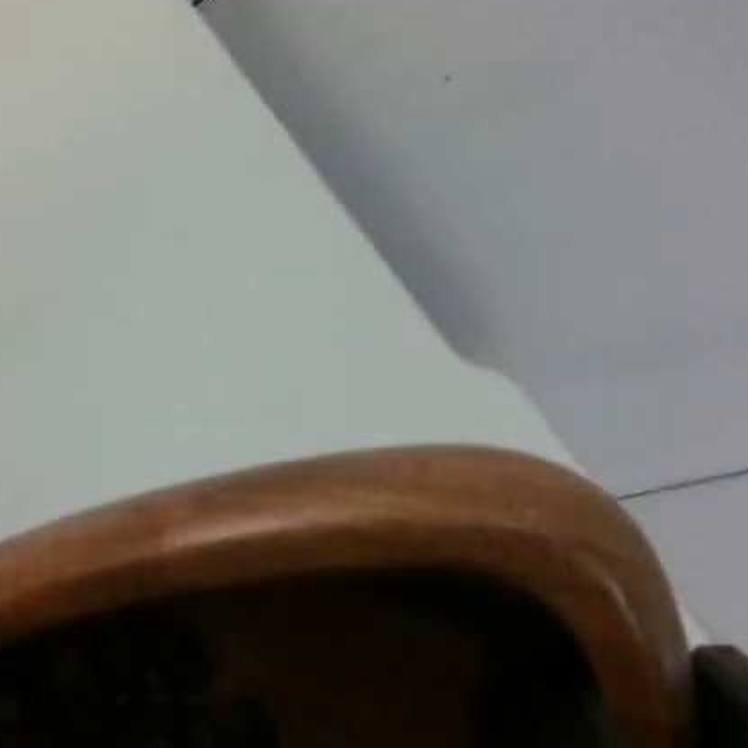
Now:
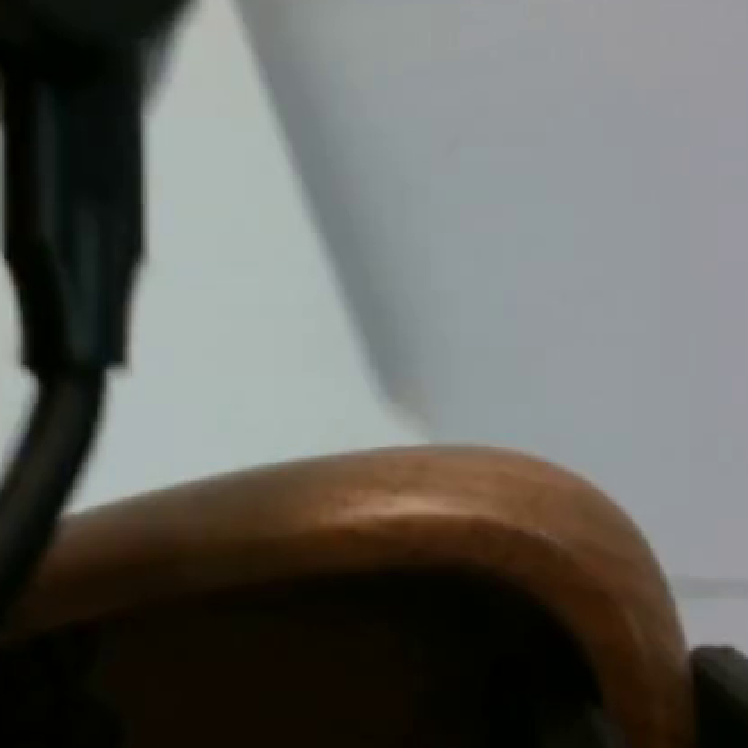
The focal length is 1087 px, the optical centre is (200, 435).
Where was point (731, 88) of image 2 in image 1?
out of view
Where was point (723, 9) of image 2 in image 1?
out of view
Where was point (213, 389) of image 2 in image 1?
[274, 395]
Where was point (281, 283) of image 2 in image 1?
[317, 276]
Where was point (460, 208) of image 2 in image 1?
[469, 151]
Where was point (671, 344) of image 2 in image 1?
[719, 216]
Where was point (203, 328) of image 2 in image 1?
[247, 342]
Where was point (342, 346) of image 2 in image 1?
[399, 316]
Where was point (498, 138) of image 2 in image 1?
[480, 74]
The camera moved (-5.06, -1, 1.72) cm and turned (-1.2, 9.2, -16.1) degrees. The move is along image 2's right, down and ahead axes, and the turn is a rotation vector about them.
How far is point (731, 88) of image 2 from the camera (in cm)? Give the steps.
In image 1: out of view, so can't triangulate
Depth by eye ~ 47.1 cm
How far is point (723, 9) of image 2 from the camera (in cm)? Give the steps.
In image 1: out of view, so can't triangulate
Depth by eye ~ 45.6 cm
